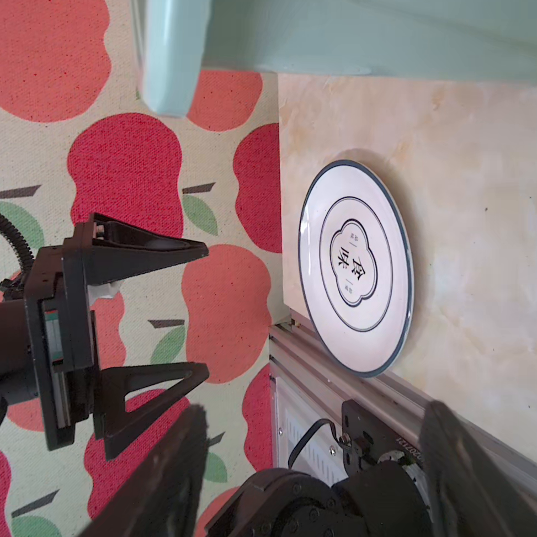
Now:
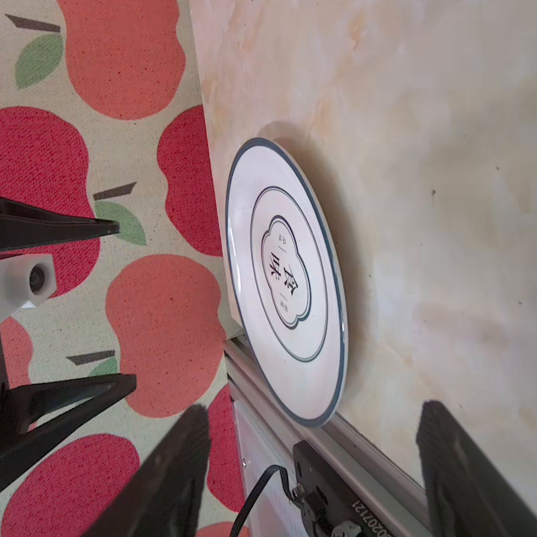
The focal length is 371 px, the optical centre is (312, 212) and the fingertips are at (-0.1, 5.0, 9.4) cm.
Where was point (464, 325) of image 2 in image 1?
[501, 296]
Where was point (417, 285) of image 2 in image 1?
[468, 270]
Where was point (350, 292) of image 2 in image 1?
[416, 277]
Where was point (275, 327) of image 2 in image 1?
[335, 306]
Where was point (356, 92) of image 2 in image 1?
[433, 138]
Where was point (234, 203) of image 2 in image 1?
[312, 207]
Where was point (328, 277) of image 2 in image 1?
[397, 266]
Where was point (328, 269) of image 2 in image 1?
[399, 259]
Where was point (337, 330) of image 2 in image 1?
[401, 306]
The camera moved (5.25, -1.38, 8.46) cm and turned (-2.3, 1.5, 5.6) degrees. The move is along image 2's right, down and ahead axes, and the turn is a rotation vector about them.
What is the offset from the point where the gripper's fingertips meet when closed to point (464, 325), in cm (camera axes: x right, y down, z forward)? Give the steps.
Same point in image 1: (501, 296)
Lens distortion: small
With the camera's turn undone = (501, 296) rotated by (2.3, -1.5, -5.6) degrees = (494, 262)
Shift in y = 262 − 325 = -63 px
Pixels from centre = 262 − 212 = 50 px
Depth = (focal length × move down − pixels from centre × move ahead) / shift = (371 × (-1.38) − 50 × 8.46) / (-63) = (-511.98 − 423) / (-63) = -934.98 / (-63) = 14.8 cm
Right of the camera ≈ 6.1 cm
Down from the camera ≈ 4.2 cm
From the fingertips = (right, down, depth) − fingertips = (6.1, 4.2, 14.8) − (-0.1, 5.0, 9.4) = (6.2, -0.8, 5.4) cm
Would the fingertips close on that exact spot? no
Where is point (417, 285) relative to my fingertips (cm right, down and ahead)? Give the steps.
Same point in image 1: (468, 270)
Lens distortion: small
With the camera's turn undone = (468, 270) rotated by (2.3, -1.5, -5.6) degrees = (460, 240)
Shift in y = 240 − 285 = -45 px
Pixels from centre = 240 − 212 = 28 px
Depth = (focal length × move down − pixels from centre × move ahead) / shift = (371 × (-1.38) − 28 × 8.46) / (-45) = (-511.98 − 236.88) / (-45) = -748.86 / (-45) = 16.6 cm
Right of the camera ≈ 4.7 cm
Down from the camera ≈ 3.1 cm
From the fingertips = (right, down, depth) − fingertips = (4.7, 3.1, 16.6) − (-0.1, 5.0, 9.4) = (4.8, -1.9, 7.2) cm
Would the fingertips close on that exact spot? no
